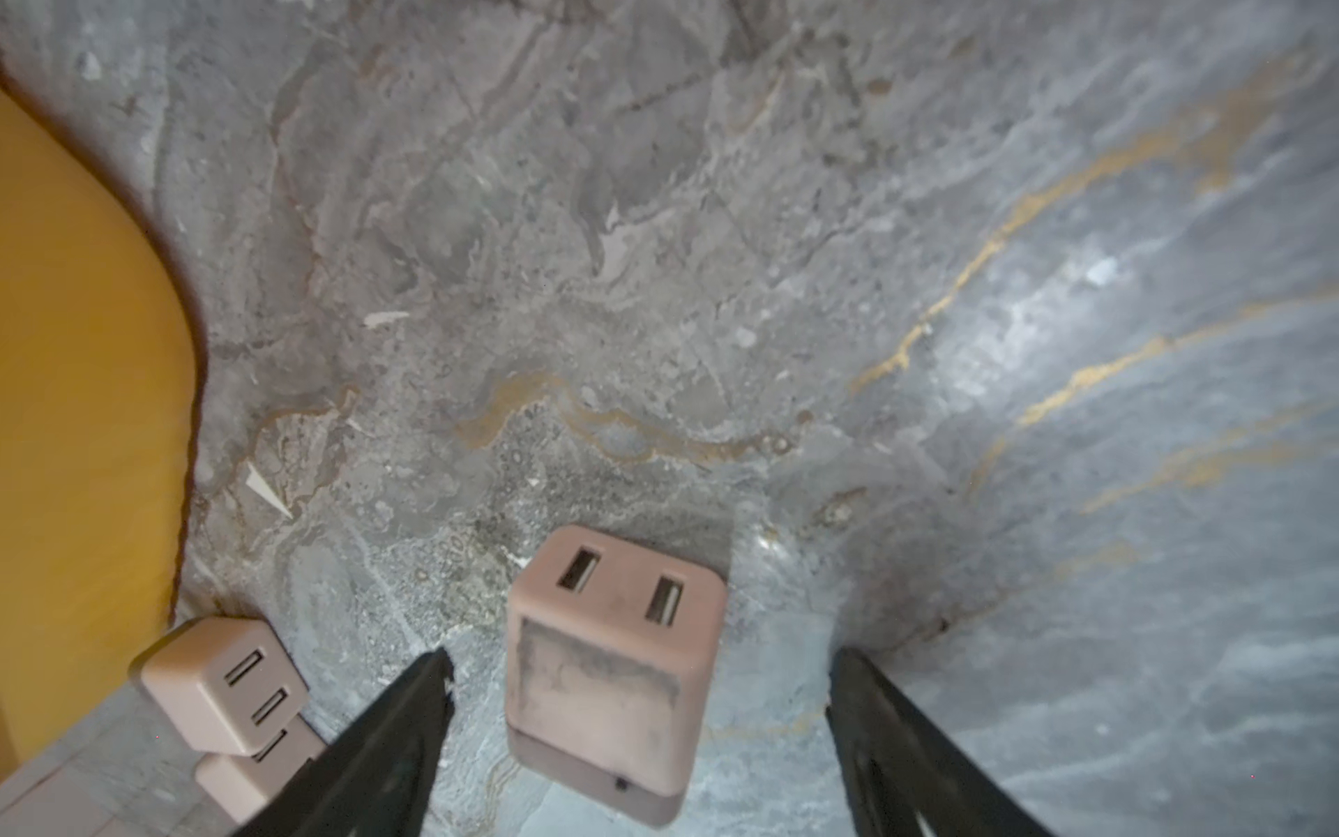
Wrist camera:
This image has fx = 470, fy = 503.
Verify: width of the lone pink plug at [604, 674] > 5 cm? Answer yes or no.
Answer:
no
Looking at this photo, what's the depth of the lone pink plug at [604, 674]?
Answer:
About 8.6 cm.
